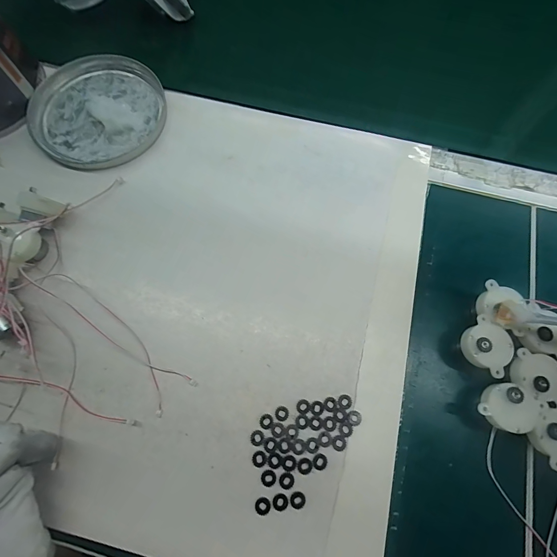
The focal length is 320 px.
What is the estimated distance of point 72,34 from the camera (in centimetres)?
39.0

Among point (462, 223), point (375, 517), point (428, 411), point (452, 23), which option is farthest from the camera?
point (452, 23)

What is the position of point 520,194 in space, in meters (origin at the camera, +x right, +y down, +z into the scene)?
(0.229, -0.079, 0.303)

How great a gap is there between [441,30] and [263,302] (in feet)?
2.86

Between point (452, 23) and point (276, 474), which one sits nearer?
point (276, 474)

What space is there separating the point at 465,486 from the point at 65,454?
0.28 meters

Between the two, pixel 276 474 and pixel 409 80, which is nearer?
pixel 276 474

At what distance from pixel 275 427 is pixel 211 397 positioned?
53 mm

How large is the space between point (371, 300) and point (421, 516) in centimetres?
15.6

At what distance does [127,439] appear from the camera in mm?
231

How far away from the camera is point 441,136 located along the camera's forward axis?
0.87 metres

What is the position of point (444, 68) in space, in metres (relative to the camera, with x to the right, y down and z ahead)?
(0.411, -0.520, 0.793)

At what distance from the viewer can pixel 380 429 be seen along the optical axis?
0.24 meters

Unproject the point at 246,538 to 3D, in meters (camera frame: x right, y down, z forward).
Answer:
(-0.022, 0.176, 0.217)

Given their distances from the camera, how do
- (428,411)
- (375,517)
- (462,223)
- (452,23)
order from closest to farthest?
(375,517)
(428,411)
(462,223)
(452,23)

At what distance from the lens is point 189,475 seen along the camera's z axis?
22.8 cm

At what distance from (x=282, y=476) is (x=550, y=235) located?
308 mm

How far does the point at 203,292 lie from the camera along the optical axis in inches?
10.64

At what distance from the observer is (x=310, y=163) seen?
1.040ft

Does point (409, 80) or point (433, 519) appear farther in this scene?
point (409, 80)

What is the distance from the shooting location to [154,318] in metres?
0.26

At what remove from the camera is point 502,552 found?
21.8 cm

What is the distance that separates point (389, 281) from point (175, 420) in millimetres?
204
